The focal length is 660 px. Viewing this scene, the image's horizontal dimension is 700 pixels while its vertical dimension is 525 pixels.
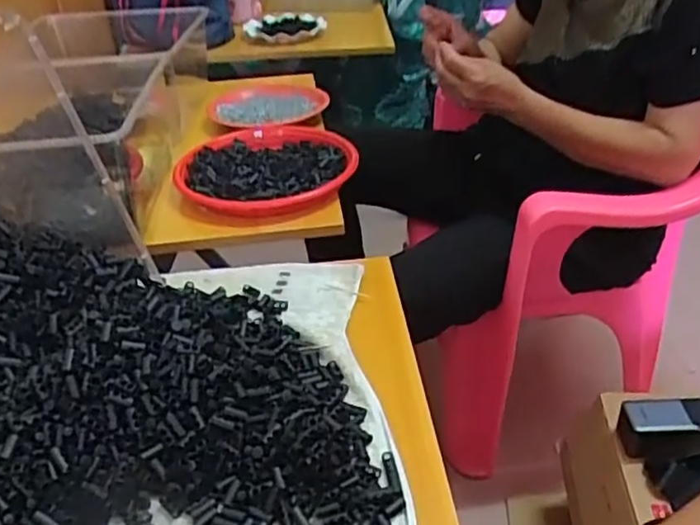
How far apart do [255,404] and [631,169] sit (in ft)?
1.996

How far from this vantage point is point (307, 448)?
1.582 ft

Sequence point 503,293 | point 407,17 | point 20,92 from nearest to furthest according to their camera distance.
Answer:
point 503,293 → point 20,92 → point 407,17

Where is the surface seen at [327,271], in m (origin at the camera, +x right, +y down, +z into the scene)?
(-0.024, 0.009, 0.700)

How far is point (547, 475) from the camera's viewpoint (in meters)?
1.100

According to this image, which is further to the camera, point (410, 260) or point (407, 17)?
point (407, 17)

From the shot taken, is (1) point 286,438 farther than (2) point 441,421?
No

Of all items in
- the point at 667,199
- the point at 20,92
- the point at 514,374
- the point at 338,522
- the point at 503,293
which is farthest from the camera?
the point at 20,92

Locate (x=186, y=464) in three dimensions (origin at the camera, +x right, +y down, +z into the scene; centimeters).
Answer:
(-11.9, 14.7, 48.3)

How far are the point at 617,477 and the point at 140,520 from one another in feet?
2.010

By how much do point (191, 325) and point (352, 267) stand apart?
196 millimetres

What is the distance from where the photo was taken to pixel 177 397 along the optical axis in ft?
1.646

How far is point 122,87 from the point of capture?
3.851 feet

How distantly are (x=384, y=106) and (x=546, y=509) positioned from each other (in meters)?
1.256

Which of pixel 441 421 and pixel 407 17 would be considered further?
pixel 407 17

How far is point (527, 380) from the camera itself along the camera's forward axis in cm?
102.1

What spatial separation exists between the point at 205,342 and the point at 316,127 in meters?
0.526

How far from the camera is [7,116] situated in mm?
1179

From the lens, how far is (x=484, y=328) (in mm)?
944

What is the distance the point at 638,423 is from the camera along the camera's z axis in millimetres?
795

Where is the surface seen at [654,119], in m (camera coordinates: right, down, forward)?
(0.389, -0.183, 0.830)

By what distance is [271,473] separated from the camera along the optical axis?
47.5 cm

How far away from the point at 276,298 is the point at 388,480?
0.250 meters
